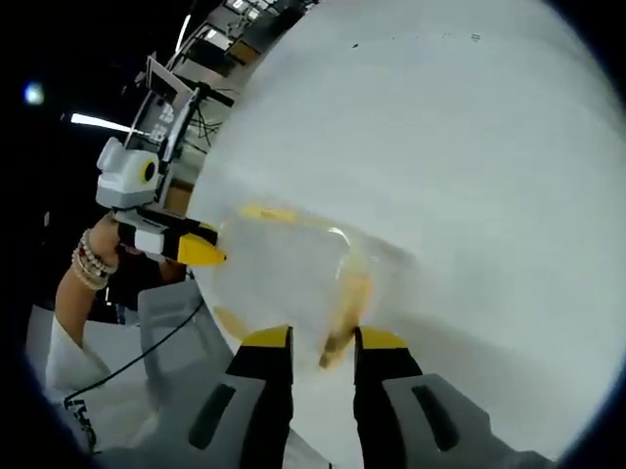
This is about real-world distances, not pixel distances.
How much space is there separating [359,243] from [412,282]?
63mm

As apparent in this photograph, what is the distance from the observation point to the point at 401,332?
15.3 centimetres

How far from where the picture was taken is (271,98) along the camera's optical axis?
0.39m

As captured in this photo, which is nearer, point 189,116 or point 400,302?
point 400,302

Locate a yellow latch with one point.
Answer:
[344, 313]

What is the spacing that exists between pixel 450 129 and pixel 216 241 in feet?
0.97

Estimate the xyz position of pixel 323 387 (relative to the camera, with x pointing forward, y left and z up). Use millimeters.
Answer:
(185, -4, -165)

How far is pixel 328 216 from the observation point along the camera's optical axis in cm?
22.4

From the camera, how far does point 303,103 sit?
302 millimetres

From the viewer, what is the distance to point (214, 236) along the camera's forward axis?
237mm

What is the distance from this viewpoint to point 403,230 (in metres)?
0.17

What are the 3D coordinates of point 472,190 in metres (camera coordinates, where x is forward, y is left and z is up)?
(0.135, -0.127, 0.040)

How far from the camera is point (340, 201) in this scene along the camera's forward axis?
0.22 meters

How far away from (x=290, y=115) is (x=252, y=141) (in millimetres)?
112

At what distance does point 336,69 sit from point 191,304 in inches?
22.81

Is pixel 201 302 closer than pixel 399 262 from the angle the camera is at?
No

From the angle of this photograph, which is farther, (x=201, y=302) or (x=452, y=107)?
(x=201, y=302)

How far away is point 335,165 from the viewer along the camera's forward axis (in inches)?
9.14
